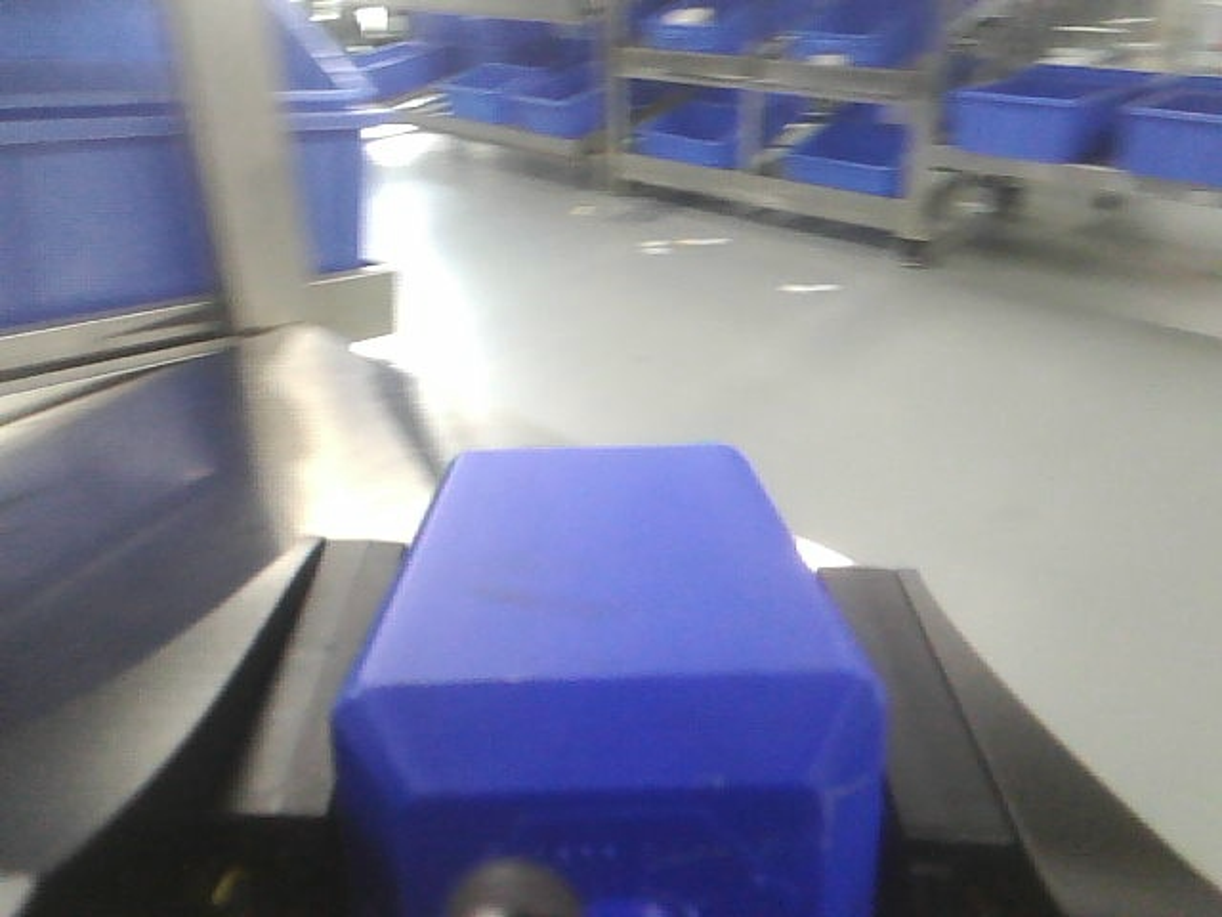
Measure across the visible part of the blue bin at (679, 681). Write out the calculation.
Real size ≈ 4.0 cm
Endpoints: (348, 681), (877, 681)
Apparent size = 877 − 348 = 529 px
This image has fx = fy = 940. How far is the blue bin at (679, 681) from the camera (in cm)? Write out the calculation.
Depth = focal length × real size ÷ apparent size = 940 × 4.0 ÷ 529 = 7.1 cm
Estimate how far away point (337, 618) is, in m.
0.097
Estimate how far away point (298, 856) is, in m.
0.073
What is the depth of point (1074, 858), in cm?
6.6
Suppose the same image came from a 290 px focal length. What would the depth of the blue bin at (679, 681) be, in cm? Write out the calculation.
Depth = focal length × real size ÷ apparent size = 290 × 4.0 ÷ 529 = 2.2 cm
